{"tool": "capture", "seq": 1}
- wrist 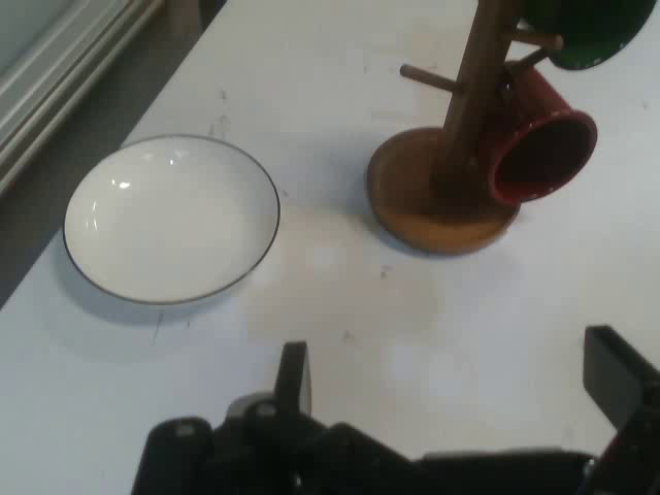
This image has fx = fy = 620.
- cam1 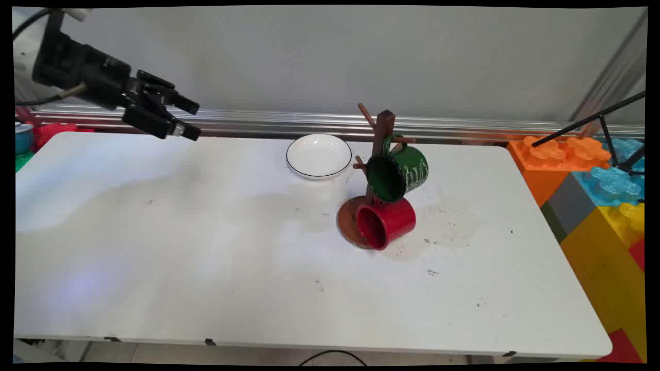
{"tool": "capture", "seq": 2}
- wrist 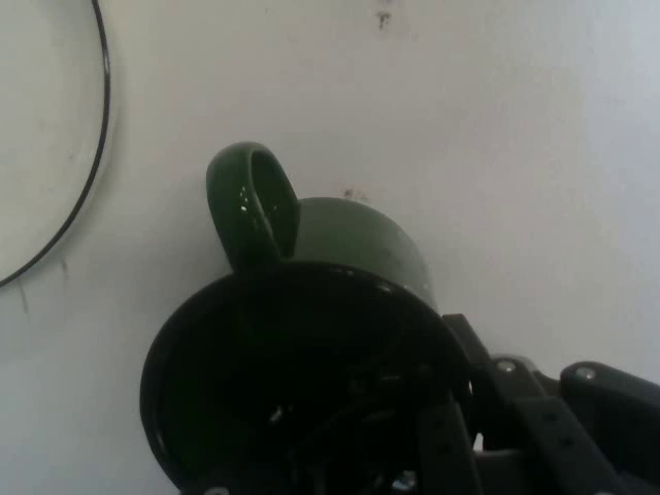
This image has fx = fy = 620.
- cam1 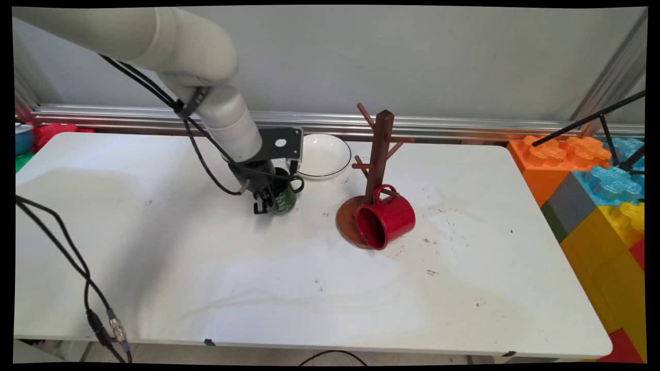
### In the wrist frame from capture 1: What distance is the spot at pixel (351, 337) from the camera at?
~519 mm.

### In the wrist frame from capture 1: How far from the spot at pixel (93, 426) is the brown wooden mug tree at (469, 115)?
~375 mm.

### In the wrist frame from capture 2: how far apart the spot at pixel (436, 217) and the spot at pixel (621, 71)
~86 mm.

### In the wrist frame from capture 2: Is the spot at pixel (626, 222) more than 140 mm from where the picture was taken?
Yes.

